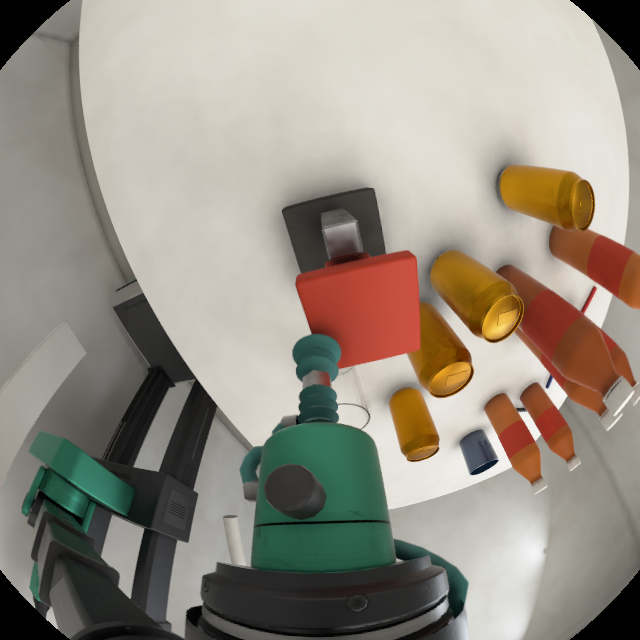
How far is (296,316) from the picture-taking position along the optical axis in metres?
0.305

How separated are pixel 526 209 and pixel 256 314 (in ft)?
1.141

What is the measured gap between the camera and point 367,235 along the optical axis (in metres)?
0.226

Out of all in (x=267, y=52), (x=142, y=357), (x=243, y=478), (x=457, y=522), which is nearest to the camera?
(x=243, y=478)

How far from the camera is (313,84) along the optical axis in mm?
162

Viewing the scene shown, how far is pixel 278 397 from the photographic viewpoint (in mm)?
387

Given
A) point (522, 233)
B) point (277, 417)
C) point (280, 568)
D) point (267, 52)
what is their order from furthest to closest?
point (277, 417) → point (522, 233) → point (267, 52) → point (280, 568)

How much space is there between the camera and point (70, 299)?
63.8 centimetres

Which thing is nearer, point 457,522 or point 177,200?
point 177,200

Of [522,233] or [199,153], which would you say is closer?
[199,153]

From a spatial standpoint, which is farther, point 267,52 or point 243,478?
point 267,52

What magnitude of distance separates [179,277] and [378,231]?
240 mm

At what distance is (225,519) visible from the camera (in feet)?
1.529

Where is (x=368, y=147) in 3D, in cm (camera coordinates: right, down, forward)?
(4.9, -17.4, 20.1)

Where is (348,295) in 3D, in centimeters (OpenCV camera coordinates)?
(1.4, -1.2, 11.7)

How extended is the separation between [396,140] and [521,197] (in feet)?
0.487

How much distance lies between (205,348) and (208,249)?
0.150 m

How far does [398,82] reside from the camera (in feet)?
0.517

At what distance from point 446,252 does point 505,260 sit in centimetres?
11.4

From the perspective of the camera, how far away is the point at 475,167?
20.4 centimetres

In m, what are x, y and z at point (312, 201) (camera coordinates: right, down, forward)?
(-0.007, -0.109, 0.208)

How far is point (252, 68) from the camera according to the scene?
5.76 inches

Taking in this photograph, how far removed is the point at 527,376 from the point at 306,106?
634mm
